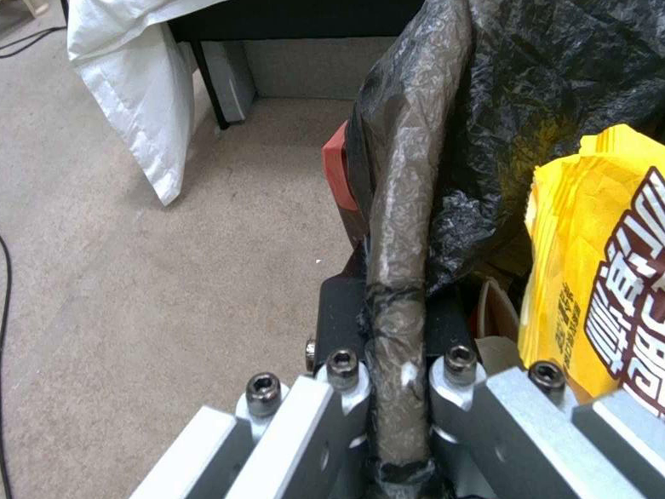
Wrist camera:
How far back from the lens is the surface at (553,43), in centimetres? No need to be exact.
Depth: 13 cm.
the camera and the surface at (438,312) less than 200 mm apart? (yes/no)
yes
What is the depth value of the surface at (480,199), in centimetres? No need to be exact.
That's 13 cm.
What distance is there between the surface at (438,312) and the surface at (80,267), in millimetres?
~800 mm
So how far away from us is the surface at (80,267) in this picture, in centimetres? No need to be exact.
Around 76 cm.
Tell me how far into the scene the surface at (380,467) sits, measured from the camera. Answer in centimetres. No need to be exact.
10 cm.
